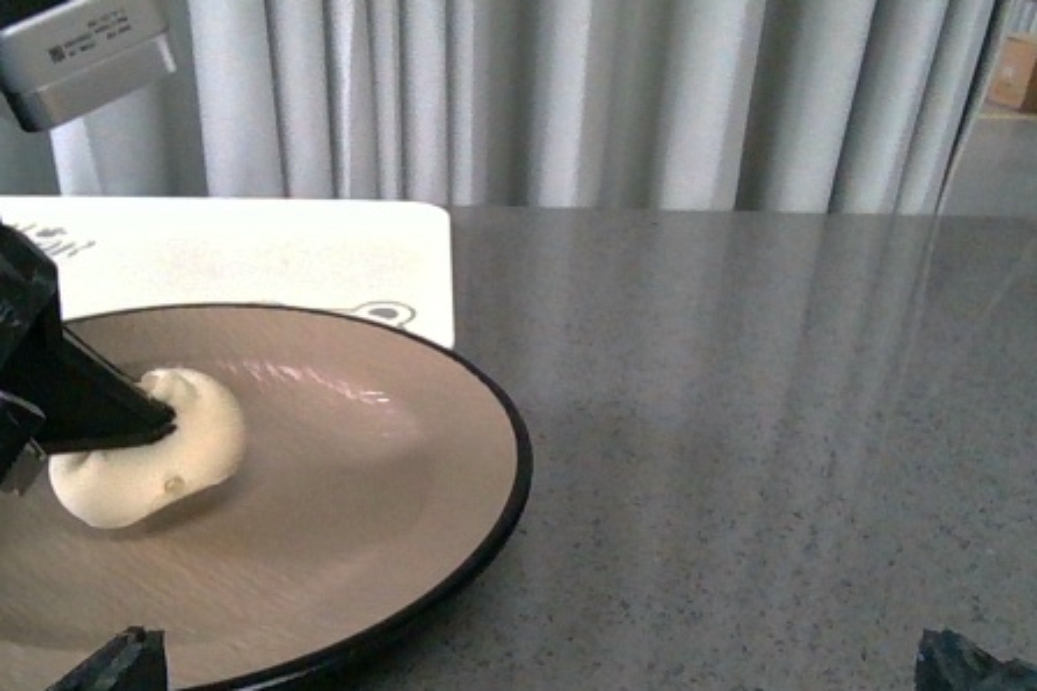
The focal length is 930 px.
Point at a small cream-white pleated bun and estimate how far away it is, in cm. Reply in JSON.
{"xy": [110, 490], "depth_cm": 28.2}
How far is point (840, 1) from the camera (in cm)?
63.0
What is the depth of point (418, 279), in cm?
55.2
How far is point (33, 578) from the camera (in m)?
0.276
